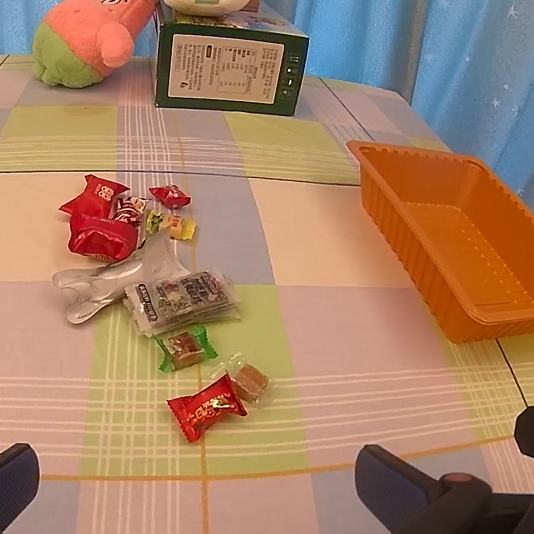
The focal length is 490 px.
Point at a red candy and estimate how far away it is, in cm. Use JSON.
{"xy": [197, 410], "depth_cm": 31.2}
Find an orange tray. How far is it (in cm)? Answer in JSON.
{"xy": [489, 271], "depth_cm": 47.7}
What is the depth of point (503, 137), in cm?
84.6
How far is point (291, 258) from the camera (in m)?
0.445
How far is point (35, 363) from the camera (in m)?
0.338
